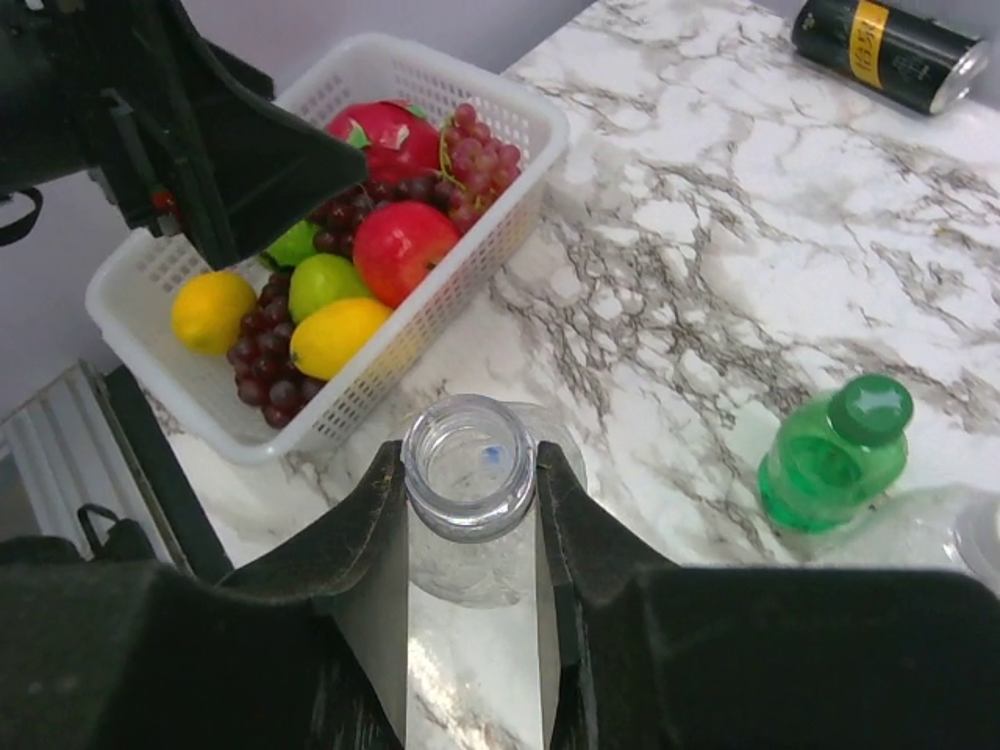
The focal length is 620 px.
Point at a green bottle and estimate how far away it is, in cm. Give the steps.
Position in the image: (835, 457)
Edge pixels: (798, 410), (875, 496)
Span in the image = sqrt((875 - 798)^2 + (496 - 410)^2) = 115 px
Physical span: about 5.6 cm
Distance = focal length * physical span / span in the image = 620 * 5.6 / 115 = 30.2 cm
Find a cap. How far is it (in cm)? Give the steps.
Position in the image: (869, 413)
Edge pixels: (850, 440), (891, 378)
Span in the image = sqrt((891 - 850)^2 + (440 - 378)^2) = 74 px
Physical span: about 3.2 cm
Distance = focal length * physical span / span in the image = 620 * 3.2 / 74 = 26.8 cm
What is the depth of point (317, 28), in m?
0.539
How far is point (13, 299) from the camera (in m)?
0.528
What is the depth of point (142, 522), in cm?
51.1
